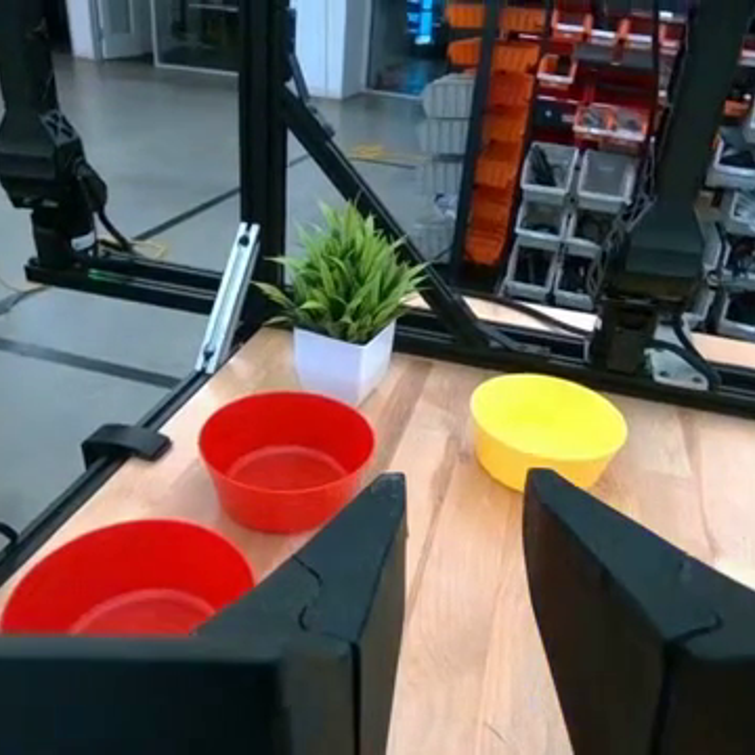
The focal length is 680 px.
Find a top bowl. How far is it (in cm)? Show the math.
Location: (550, 426)
Opposite edges: (477, 433), (626, 428)
Span in pixels = √((626 − 477)² + (433 − 428)²) = 149 px
Actual span ≈ 11.4 cm
Distance = focal length × actual span ÷ span in pixels = 680 × 11.4 ÷ 149 = 52.0 cm
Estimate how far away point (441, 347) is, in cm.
66.7
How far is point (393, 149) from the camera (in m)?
3.976
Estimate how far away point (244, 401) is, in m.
0.493
